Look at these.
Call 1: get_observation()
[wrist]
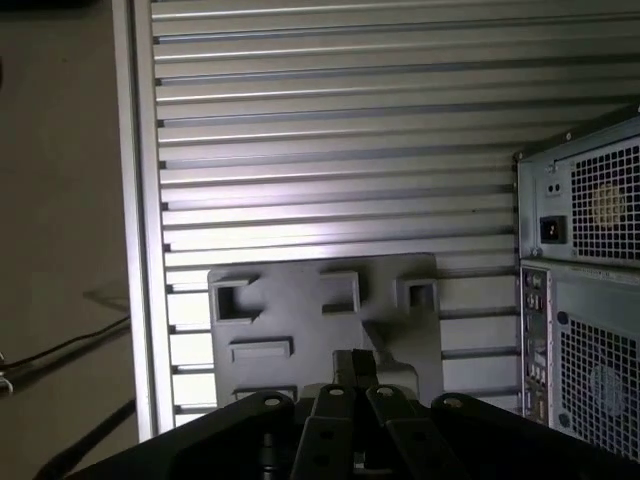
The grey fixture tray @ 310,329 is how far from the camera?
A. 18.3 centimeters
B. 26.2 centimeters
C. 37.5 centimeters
C
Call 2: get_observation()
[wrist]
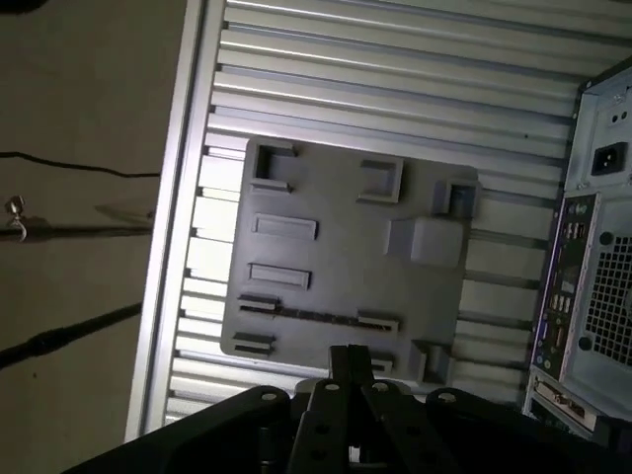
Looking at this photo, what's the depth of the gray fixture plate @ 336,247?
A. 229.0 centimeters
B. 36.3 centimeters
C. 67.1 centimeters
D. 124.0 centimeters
B
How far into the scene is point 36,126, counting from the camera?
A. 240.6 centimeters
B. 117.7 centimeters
B
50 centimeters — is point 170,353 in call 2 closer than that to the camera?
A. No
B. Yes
B
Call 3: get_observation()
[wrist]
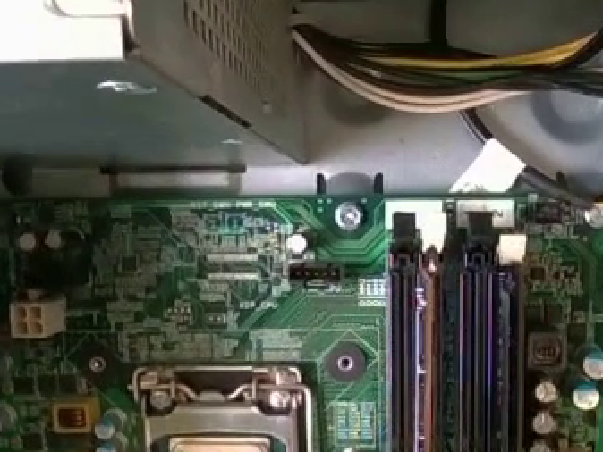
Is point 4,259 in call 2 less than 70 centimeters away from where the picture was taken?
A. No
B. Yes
A
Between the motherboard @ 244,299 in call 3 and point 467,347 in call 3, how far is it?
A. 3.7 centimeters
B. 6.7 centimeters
B
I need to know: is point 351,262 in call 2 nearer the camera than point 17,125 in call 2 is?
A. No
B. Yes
B
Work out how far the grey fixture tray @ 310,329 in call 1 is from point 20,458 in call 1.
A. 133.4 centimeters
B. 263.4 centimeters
A
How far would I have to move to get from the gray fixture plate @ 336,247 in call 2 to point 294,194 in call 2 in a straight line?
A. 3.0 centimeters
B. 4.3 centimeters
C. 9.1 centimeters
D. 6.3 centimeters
D
